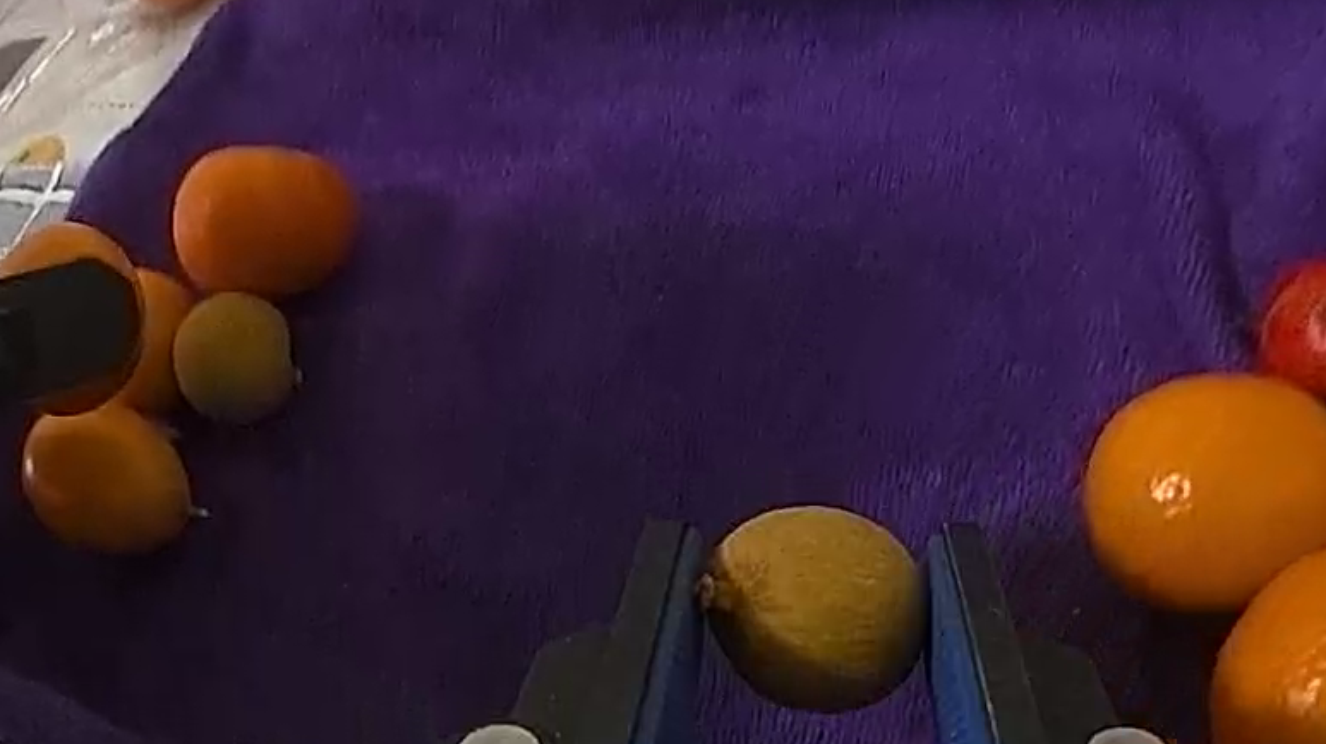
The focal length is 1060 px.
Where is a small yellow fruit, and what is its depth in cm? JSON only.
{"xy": [815, 602], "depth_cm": 10.9}
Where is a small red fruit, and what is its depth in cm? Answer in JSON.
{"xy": [1321, 323], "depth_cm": 13.9}
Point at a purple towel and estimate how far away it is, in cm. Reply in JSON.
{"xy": [815, 192], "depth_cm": 20.6}
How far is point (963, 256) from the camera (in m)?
0.186
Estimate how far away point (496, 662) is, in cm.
15.4
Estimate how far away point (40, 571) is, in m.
0.177
